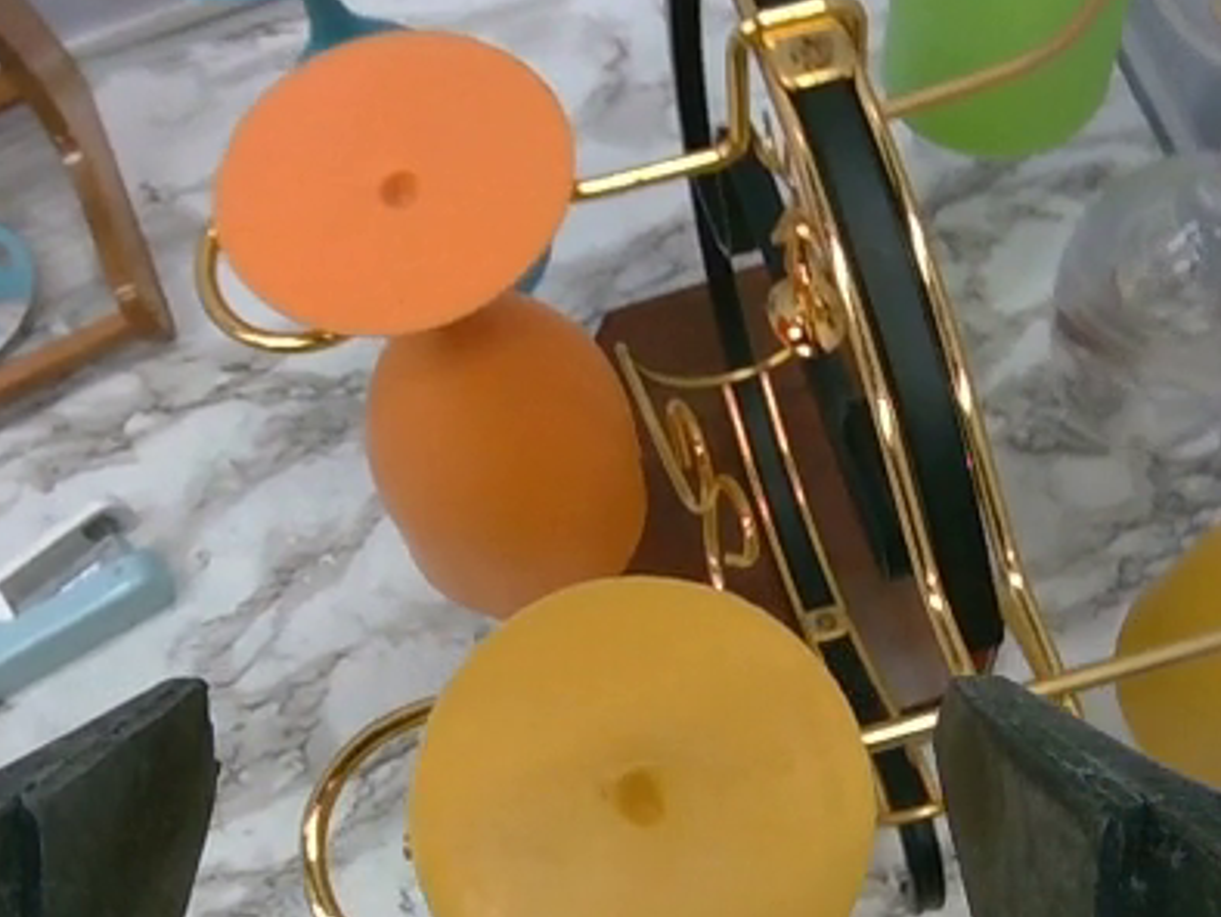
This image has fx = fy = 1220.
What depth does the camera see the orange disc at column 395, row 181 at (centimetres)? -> 25.0 cm from the camera.
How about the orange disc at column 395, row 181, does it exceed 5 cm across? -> yes
